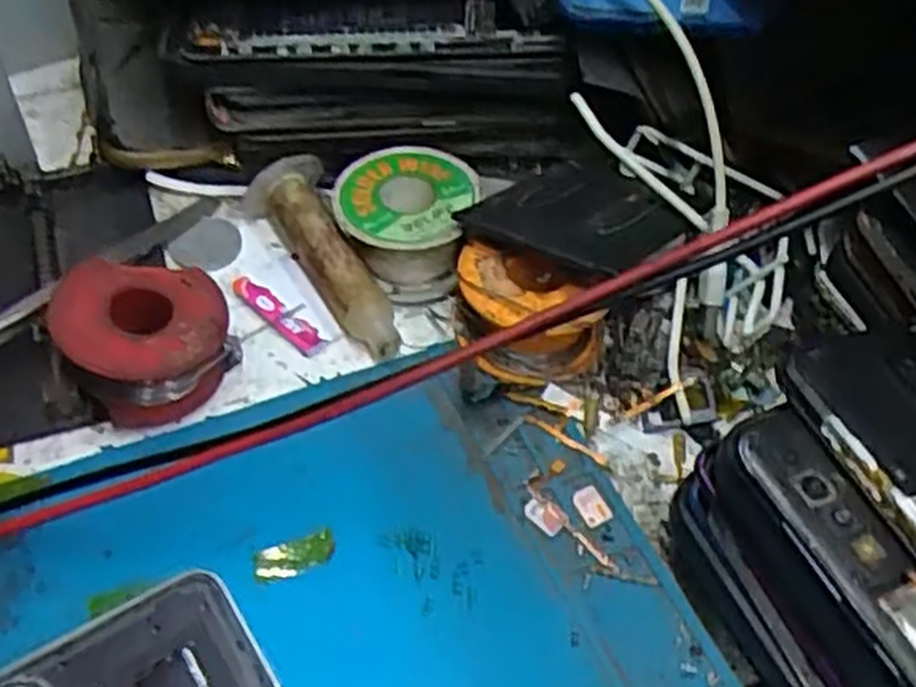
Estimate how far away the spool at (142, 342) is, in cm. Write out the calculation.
Endpoints: (52, 342), (238, 343)
True span: about 6.0 cm
Apparent span = sqrt((238 - 52)^2 + (343 - 342)^2) = 186 px
Focal length: about 910 px
Depth = focal length * true span / apparent span = 910 * 6.0 / 186 = 29.4 cm
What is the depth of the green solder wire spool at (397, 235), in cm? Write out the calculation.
Endpoints: (406, 146), (406, 304)
True span: about 6.0 cm
Apparent span = 304 - 146 = 158 px
Depth = focal length * true span / apparent span = 910 * 6.0 / 158 = 34.6 cm
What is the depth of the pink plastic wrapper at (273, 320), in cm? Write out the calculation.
Endpoints: (237, 278), (323, 346)
True span: about 4.0 cm
Apparent span = sqrt((323 - 237)^2 + (346 - 278)^2) = 110 px
Depth = focal length * true span / apparent span = 910 * 4.0 / 110 = 33.1 cm
